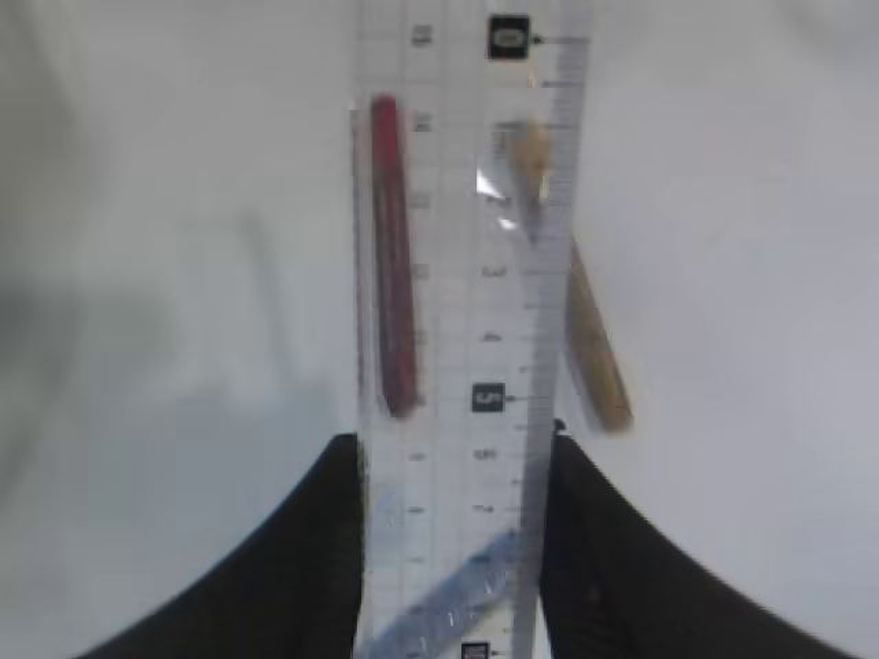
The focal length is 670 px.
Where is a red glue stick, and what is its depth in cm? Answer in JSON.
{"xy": [392, 275], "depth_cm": 10.4}
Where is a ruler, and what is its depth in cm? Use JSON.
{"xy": [467, 275], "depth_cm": 10.2}
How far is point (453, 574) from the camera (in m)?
0.124
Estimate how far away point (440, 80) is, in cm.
9.1
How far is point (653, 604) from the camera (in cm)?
7.0
